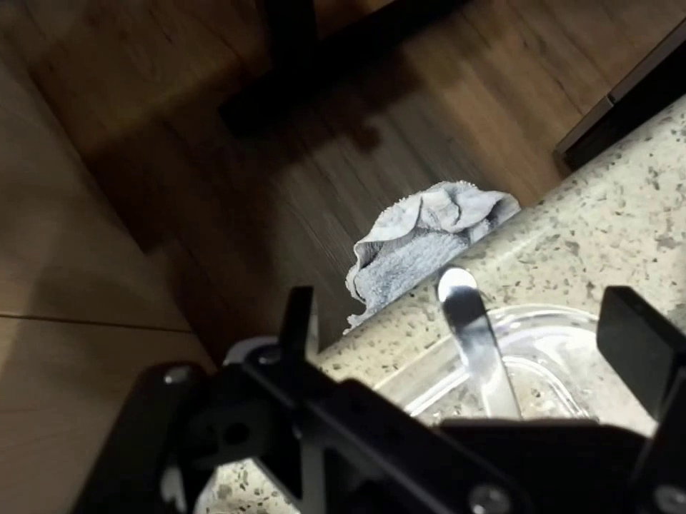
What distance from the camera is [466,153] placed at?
112.5 centimetres

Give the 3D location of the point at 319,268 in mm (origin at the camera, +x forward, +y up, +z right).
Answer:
(1082, -24, -47)

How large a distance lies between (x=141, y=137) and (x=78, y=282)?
58.2 centimetres

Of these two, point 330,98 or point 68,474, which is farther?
point 330,98

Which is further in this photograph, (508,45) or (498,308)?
(508,45)

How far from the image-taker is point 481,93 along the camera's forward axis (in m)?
1.148

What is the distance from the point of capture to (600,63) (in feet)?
3.792

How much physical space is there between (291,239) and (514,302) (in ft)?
2.924

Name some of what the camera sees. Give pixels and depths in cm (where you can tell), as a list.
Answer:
- spoon (475,345): 15.9 cm
- grey towel (413,238): 33.6 cm
- clear plastic tray (564,320)

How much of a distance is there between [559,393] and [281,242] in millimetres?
908

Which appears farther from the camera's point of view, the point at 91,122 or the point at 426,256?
the point at 91,122

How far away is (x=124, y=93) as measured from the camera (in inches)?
45.06

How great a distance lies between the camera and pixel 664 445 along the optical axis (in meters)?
0.079

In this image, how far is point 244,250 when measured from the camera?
3.566 feet

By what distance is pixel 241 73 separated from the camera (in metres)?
1.152

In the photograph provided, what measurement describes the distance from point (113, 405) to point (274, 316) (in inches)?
22.00

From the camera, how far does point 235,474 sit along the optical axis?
211mm

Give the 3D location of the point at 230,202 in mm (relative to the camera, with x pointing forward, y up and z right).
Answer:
(1104, 114, -234)
